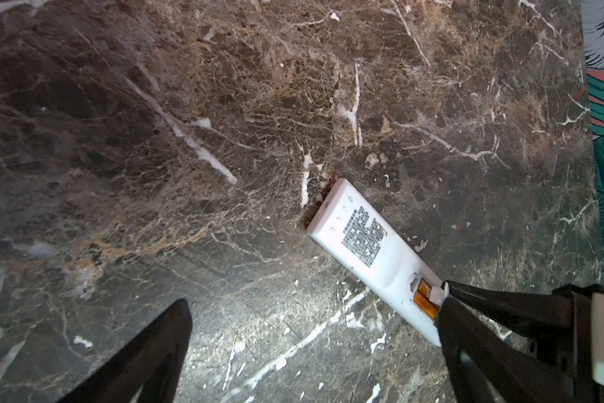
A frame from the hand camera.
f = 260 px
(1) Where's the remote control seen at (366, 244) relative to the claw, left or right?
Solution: Right.
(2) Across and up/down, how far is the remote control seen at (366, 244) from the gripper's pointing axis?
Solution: 44 millimetres right / 58 millimetres down.
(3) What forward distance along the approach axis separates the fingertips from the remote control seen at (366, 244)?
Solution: ~95 millimetres.
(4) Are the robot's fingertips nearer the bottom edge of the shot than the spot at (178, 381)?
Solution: No.
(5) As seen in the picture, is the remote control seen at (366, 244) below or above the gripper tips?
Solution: Above.
